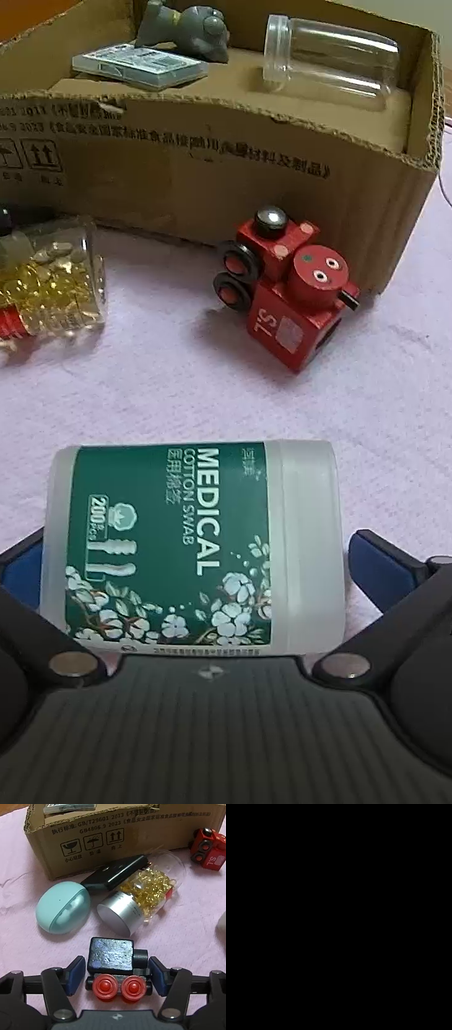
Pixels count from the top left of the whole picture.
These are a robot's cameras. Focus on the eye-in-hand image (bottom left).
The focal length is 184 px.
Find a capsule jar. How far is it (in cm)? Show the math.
Position in the image: (141, 898)
Endpoints: (129, 877), (159, 909)
Apparent size = sqrt((159 - 129)^2 + (909 - 877)^2) = 44 px
True size: about 4.1 cm
Depth = focal length * true size / apparent size = 184 * 4.1 / 44 = 17.1 cm
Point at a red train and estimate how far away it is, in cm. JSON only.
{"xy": [210, 849], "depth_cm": 19.7}
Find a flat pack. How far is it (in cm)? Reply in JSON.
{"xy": [70, 804], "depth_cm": 25.1}
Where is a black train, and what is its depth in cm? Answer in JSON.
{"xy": [113, 960], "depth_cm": 13.6}
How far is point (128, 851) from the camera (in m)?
0.209
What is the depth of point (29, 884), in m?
0.208
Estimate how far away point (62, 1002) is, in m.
0.068
